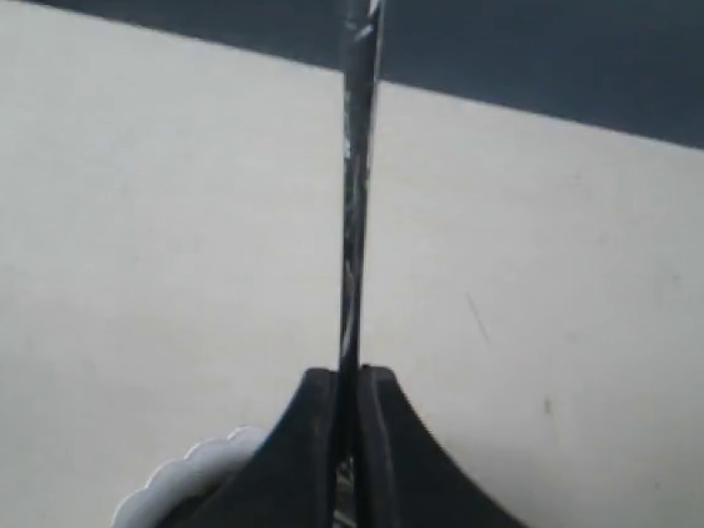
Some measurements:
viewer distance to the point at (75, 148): 316 mm
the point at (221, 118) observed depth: 338 mm
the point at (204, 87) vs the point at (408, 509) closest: the point at (408, 509)
